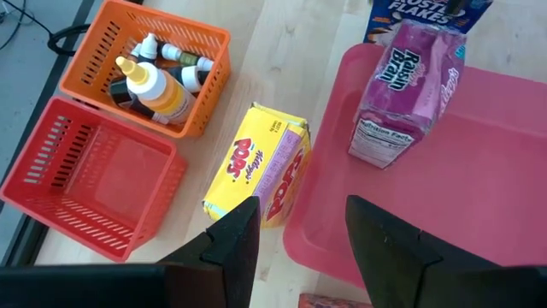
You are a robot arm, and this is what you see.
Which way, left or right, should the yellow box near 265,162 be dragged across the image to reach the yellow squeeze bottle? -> Left.
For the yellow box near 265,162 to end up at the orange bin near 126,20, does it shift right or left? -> Left.
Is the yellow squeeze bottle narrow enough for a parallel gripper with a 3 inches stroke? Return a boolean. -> True
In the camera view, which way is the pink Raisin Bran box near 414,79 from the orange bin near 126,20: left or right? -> Right.
